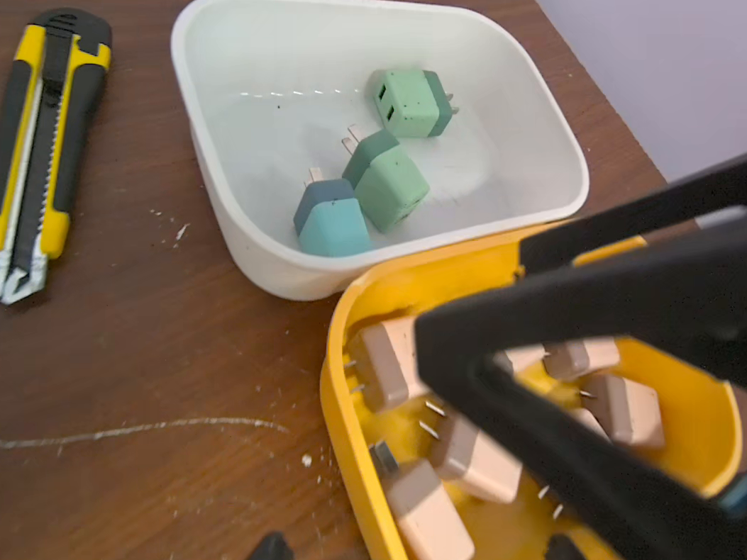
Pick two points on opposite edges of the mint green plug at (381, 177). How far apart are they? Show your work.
True size ≈ 5.1 cm
Edges: (357, 143), (408, 215)
Size in the image = √((408 - 357)² + (215 - 143)²) = 88 px
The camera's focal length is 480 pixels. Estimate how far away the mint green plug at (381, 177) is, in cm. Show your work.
Distance = focal length × true size / size in the image = 480 × 5.1 / 88 = 27.8 cm
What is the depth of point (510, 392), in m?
0.093
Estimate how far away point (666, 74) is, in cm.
51.5
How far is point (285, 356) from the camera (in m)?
0.259
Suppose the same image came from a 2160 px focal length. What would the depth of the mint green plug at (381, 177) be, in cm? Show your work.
Distance = focal length × true size / size in the image = 2160 × 5.1 / 88 = 125.2 cm
